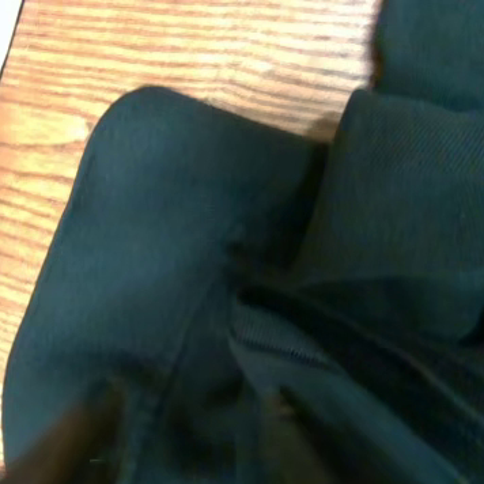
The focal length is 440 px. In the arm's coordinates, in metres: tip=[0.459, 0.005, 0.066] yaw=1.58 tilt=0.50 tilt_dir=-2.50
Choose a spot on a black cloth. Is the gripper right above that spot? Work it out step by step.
Black cloth: at (267, 272)
Spot straight below the gripper: (249, 330)
Error right in the picture ≈ 0.006 m
Error up in the picture ≈ 0.021 m
Picture right, in the arm's axes = (cos(yaw), sin(yaw)) = (cos(1.58), sin(1.58)) = (-0.009, 1.000)
Picture up, in the arm's axes = (-sin(yaw), cos(yaw)) = (-1.000, -0.009)
Move = error right × picture right + error up × picture up = 0.006 × (-0.009, 1.000) + 0.021 × (-1.000, -0.009) = (-0.021, 0.006) m
New position = tip + move = (0.459, 0.005) + (-0.021, 0.006) = (0.438, 0.011) m
Length of the move = √((-0.021)² + 0.006²) = 0.022 m
Lined up (within 0.02 m)? 0.022 ≥ 0.02, so no
